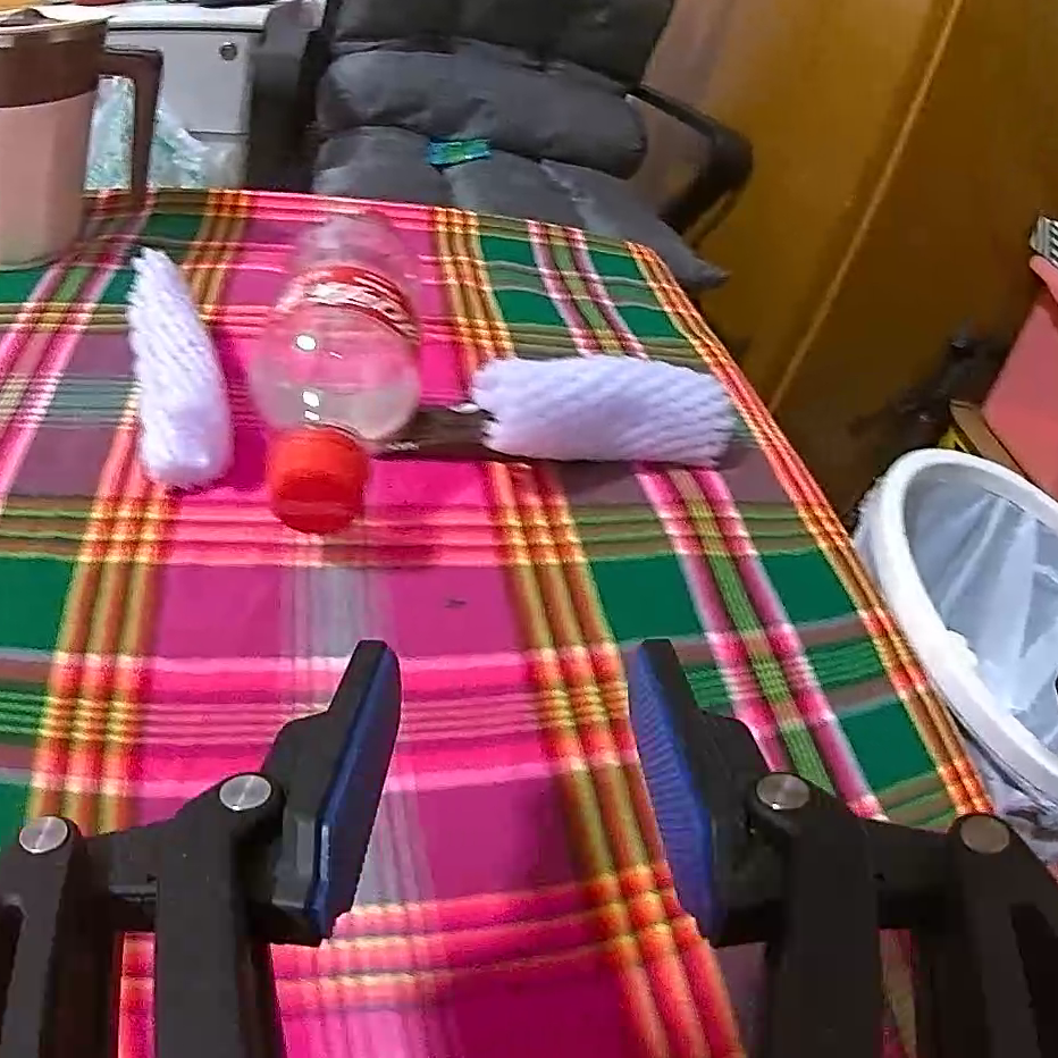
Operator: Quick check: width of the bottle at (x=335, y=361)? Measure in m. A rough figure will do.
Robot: About 0.06 meters across.
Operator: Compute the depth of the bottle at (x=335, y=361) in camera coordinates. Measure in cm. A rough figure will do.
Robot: I'd say 22 centimeters.
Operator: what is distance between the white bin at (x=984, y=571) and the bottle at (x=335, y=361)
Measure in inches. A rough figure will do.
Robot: Estimated: 17 inches.
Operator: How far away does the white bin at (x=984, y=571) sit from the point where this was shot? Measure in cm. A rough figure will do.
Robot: Close to 39 centimeters.
